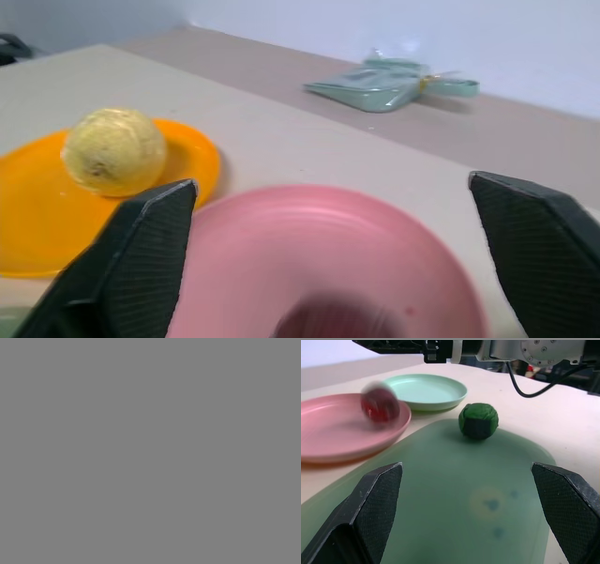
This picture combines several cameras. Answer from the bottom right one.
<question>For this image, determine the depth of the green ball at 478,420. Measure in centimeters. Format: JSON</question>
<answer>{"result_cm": 25.6}</answer>
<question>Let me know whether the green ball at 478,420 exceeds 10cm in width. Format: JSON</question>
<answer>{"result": false}</answer>
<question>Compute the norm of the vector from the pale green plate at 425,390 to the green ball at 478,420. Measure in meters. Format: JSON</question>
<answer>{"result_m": 0.242}</answer>
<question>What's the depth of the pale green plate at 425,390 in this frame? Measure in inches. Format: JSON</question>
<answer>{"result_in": 17.7}</answer>
